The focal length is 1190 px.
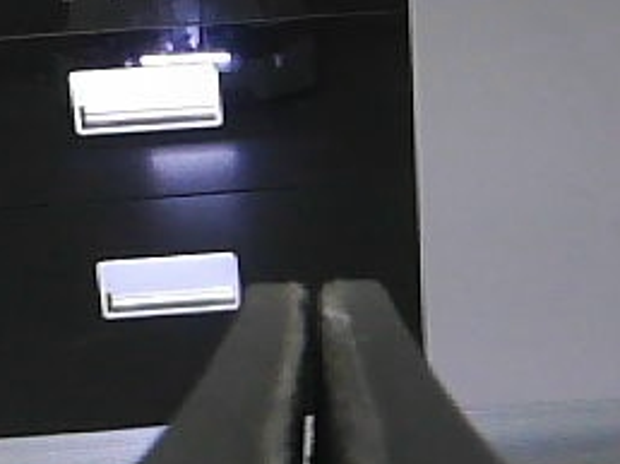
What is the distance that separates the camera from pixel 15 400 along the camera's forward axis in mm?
1509

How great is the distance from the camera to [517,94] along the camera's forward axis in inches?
51.51

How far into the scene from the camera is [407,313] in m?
1.451

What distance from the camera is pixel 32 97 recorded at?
4.307ft

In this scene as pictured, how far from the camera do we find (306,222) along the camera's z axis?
1.392 meters

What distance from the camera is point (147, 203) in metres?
1.377

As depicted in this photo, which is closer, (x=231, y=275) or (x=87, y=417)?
(x=231, y=275)

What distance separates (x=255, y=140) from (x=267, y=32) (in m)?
0.130

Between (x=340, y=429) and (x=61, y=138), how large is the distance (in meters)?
1.279

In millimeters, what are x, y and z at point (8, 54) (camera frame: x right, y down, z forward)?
(-327, -192, 1288)

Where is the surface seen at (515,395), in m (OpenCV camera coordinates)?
(0.251, 0.198, 1.508)

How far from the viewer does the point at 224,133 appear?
1.336 metres

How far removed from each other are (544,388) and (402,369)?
1.441m

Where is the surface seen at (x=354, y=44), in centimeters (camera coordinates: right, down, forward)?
(4.8, -20.2, 128.6)

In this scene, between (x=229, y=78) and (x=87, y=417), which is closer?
(x=229, y=78)

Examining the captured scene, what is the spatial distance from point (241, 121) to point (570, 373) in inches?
20.30

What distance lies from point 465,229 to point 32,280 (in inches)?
19.96

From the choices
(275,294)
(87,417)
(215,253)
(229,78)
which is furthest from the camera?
(87,417)

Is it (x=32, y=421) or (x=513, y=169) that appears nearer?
(x=513, y=169)

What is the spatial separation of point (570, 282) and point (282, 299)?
4.427ft

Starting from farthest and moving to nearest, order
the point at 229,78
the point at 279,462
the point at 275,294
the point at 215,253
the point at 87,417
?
the point at 87,417 > the point at 215,253 > the point at 229,78 > the point at 275,294 > the point at 279,462

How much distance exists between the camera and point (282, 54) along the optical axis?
1290 millimetres

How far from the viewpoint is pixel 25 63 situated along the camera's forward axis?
1294 millimetres
